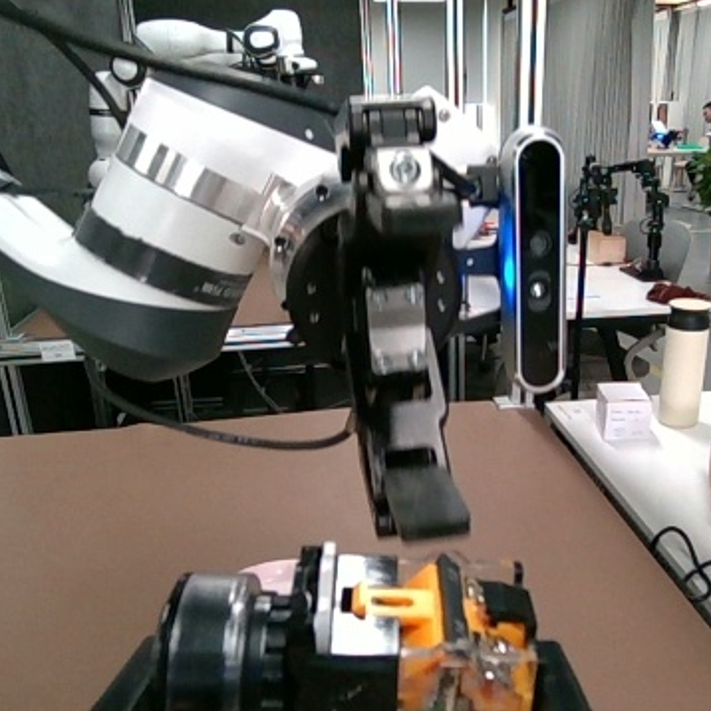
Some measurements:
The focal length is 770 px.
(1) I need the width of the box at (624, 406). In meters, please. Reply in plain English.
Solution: Close to 0.09 m.
